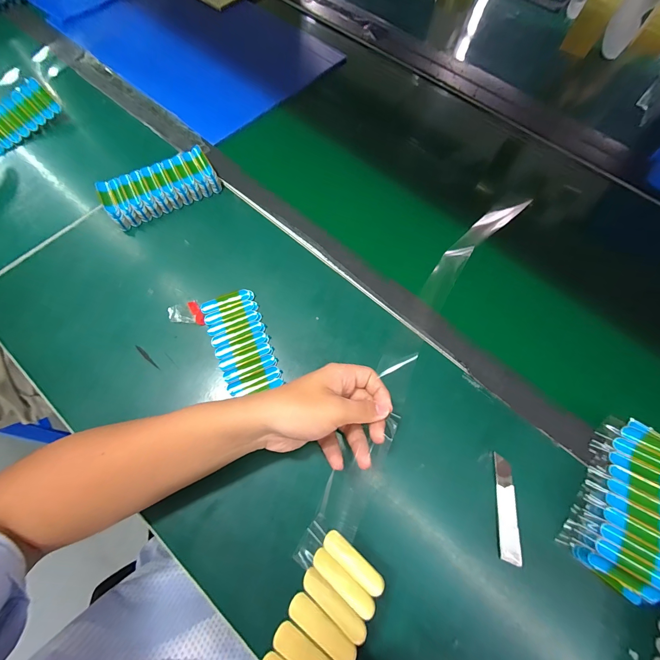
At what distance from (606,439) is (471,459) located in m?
0.154

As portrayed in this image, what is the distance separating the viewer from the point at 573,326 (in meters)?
0.650

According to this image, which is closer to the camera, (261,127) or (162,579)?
(162,579)

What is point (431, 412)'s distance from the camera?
35.9cm

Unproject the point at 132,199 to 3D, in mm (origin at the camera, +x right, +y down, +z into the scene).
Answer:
(-272, -181, 427)

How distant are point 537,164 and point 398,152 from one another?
0.297 metres

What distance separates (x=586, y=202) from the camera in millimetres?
631

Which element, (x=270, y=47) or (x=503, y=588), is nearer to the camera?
(x=503, y=588)

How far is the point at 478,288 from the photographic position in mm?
775

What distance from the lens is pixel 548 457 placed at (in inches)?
13.39

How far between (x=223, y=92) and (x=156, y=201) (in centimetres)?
27.3

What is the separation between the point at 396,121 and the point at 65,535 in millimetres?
857

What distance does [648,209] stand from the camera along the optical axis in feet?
1.788

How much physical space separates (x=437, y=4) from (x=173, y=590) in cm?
125.1

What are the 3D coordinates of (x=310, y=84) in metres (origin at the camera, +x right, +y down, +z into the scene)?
(-0.038, -0.469, 0.591)

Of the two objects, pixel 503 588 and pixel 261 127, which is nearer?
pixel 503 588

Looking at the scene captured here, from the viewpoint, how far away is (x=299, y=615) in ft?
0.687

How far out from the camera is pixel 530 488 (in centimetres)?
32.9

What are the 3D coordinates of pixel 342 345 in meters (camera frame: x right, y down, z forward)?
(0.016, 0.019, 0.384)

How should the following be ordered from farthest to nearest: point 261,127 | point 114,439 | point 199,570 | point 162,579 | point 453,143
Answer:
point 453,143 → point 261,127 → point 162,579 → point 199,570 → point 114,439

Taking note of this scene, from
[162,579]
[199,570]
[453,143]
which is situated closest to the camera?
[199,570]

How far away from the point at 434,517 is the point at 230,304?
334 mm

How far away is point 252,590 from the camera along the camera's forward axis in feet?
0.949
